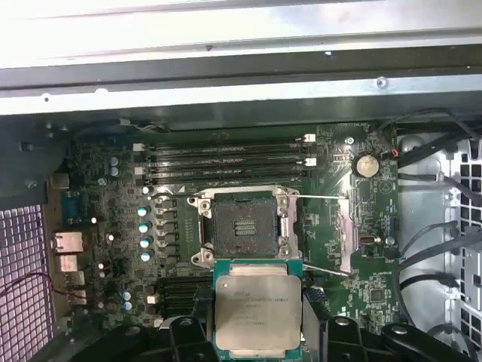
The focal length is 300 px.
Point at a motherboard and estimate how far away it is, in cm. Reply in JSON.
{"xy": [163, 205], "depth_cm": 27.6}
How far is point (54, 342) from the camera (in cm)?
23.5
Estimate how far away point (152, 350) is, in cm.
10.0
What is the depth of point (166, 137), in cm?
27.2
